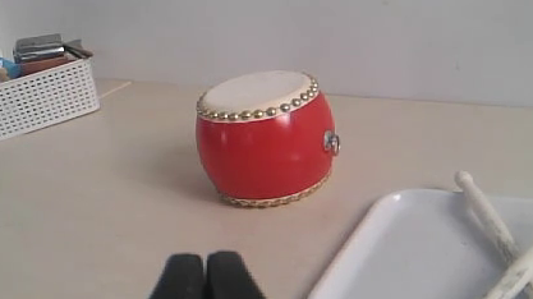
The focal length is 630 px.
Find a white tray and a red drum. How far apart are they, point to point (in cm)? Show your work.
White tray: at (417, 263), depth ≈ 48.1 cm
Red drum: at (266, 130), depth ≈ 57.3 cm
Offset in the image plane ≈ 14.4 cm
Depth offset = 57.3 - 48.1 = 9.2 cm
Straight-line distance = sqrt(offset in the image plane^2 + depth offset^2) = sqrt(14.4^2 + 9.2^2) = 17.1 cm
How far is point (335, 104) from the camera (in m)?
0.82
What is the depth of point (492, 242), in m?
0.48
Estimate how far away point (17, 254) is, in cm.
64.4
